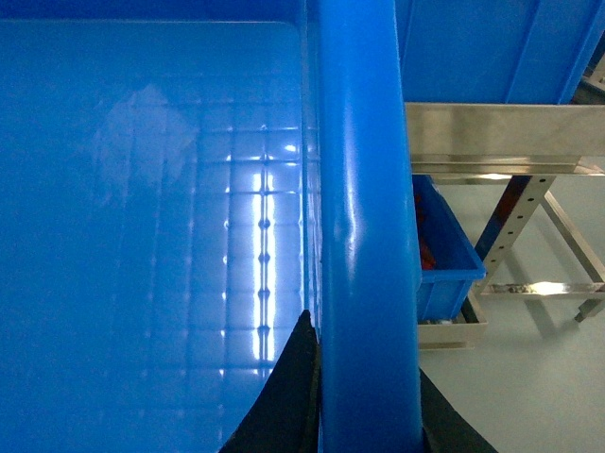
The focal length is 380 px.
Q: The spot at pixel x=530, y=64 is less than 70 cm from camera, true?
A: yes
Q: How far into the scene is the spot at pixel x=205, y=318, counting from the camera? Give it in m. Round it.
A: Estimated at 0.22 m.
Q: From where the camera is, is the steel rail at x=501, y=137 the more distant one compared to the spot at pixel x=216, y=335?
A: yes
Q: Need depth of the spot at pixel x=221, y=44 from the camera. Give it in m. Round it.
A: It's 0.26 m away.
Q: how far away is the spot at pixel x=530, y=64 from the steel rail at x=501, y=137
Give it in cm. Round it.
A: They're about 9 cm apart.
